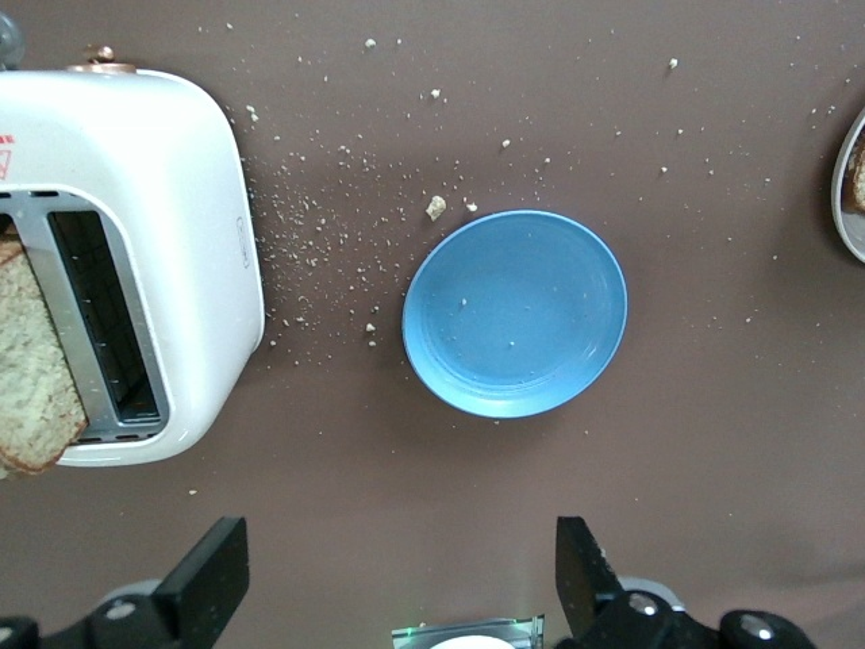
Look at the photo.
In the gripper's forward direction, the gap from the tips to the bread slice seen at column 43, row 418 measures 0.11 meters.
From where the picture was taken, the toaster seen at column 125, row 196 is about 0.25 meters away.
The lateral and vertical move bringing the gripper in line with the bread slice seen at column 43, row 418 is 0.20 meters to the left and 0.01 meters up.
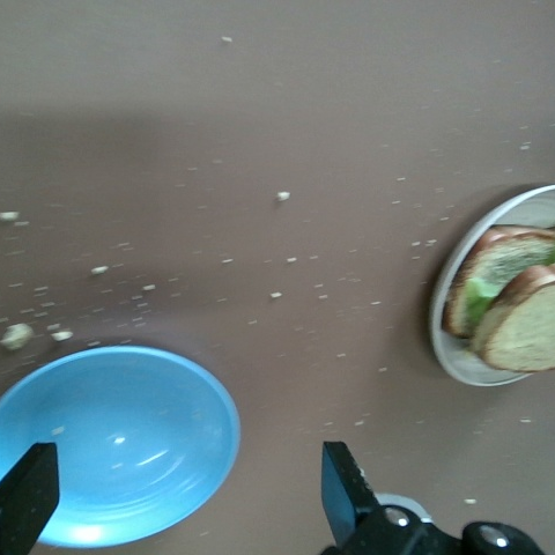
In the gripper's forward direction, the gap from the tips to the beige plate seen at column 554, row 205 measures 0.23 meters.
From where the picture was taken, the bread slice seen at column 531, row 330 is about 0.36 meters away.
The lateral and vertical move bringing the gripper in line with the bread slice seen at column 531, row 330 is 0.26 meters to the right and 0.01 meters up.
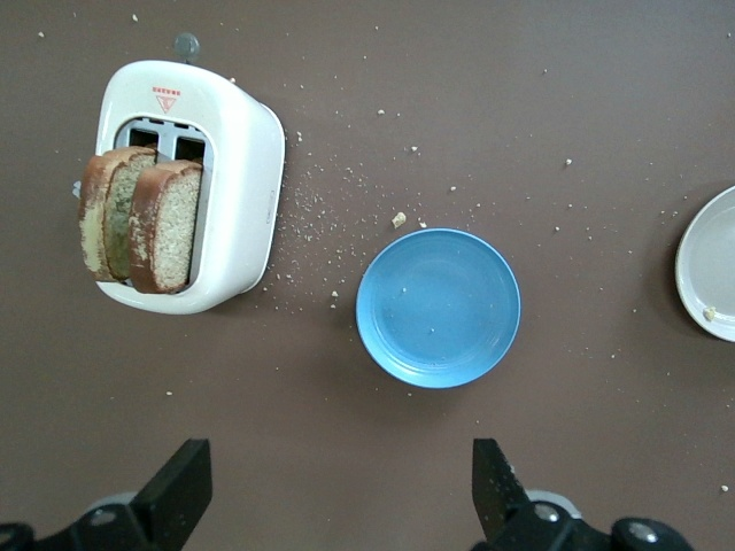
In the gripper's forward direction, the gap from the tips to the blue plate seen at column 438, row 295 measures 0.39 meters.
From where the picture was taken, the slice seen at column 167, row 189 is about 0.33 meters away.
The lateral and vertical move bringing the gripper in line with the blue plate is 0.09 meters to the right and 0.01 meters up.
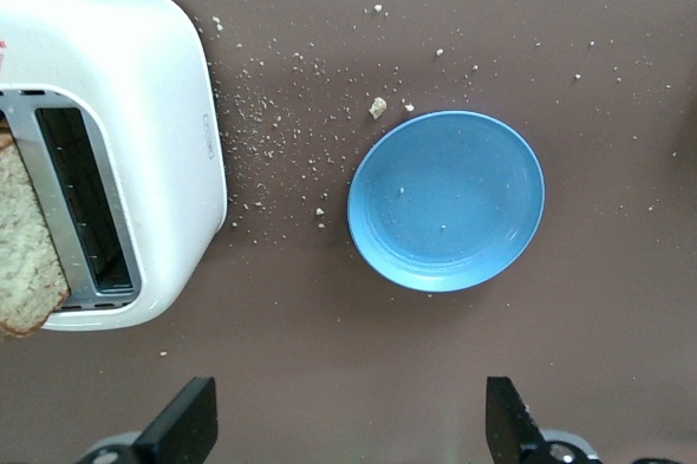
In the gripper's forward direction, the gap from the tips to the toaster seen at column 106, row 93 measures 0.10 meters.
From where the picture was taken, the bread slice seen at column 32, row 279 is about 0.28 meters away.
The lateral and vertical move bringing the gripper in line with the bread slice seen at column 32, row 279 is 0.20 meters to the left and 0.01 meters up.
